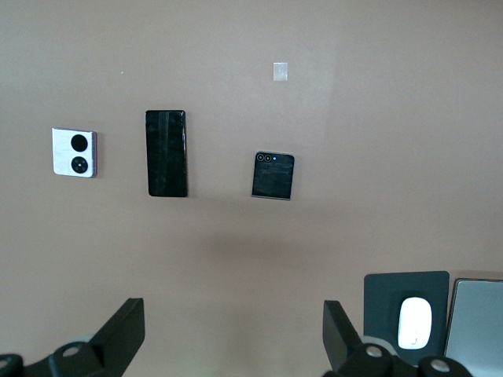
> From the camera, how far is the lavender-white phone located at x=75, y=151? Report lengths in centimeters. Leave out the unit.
55.4
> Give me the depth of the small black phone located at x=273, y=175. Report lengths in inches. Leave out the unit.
21.9
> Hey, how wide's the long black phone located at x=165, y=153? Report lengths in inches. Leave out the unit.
2.9
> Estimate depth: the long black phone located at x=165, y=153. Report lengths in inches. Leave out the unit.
21.7
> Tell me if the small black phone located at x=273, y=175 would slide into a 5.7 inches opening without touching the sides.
yes
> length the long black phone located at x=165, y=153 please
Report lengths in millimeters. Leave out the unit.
156
